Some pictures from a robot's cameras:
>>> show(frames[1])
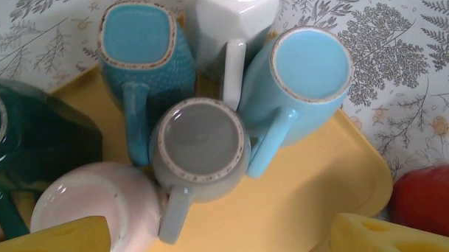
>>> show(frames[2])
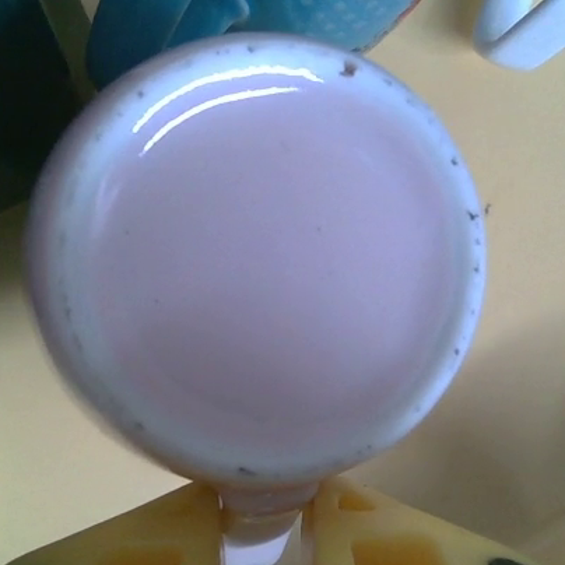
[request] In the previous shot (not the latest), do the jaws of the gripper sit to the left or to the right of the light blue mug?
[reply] Left.
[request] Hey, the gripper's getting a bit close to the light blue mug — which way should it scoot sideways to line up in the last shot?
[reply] Left.
